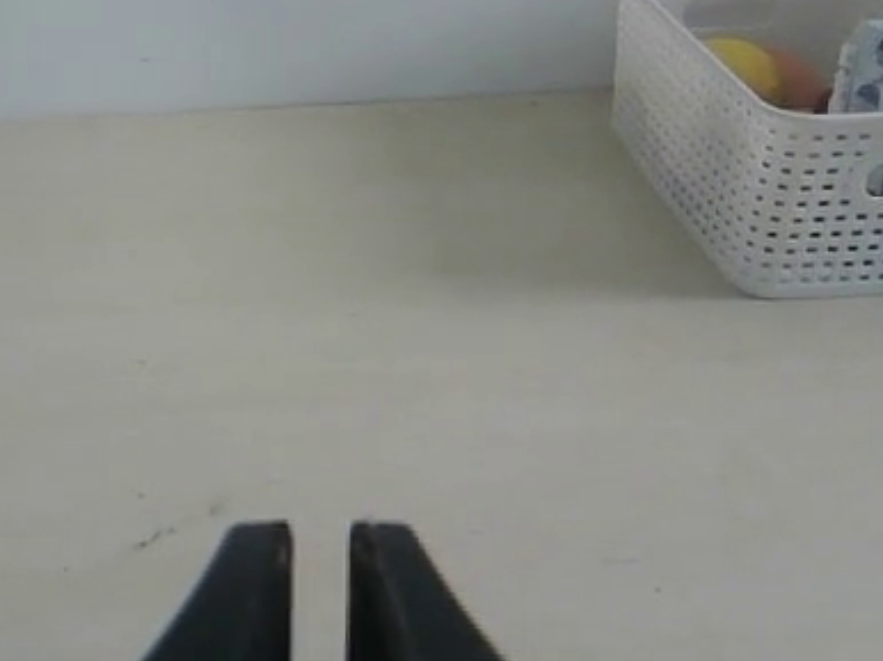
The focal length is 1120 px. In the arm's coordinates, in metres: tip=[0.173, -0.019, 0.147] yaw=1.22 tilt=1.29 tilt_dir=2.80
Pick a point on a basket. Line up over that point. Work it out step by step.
Basket: at (824, 195)
Spot straight below the gripper: below the picture
Error right in the picture ≈ 0.203 m
Error up in the picture ≈ 0.324 m
Picture right, in the arm's axes = (cos(yaw), sin(yaw)) = (cos(1.22), sin(1.22)) = (0.344, 0.939)
Picture up, in the arm's axes = (-sin(yaw), cos(yaw)) = (-0.939, 0.344)
Move = error right · picture right + error up · picture up = 0.203 · (0.344, 0.939) + 0.324 · (-0.939, 0.344) = (-0.234, 0.302) m
Goal = tip + move = (0.173, -0.019) + (-0.234, 0.302) = (-0.061, 0.283) m
Distance to move = √((-0.234)² + 0.302²) = 0.382 m
Lined up before moving (within 0.02 m)? 0.382 ≥ 0.02, so no
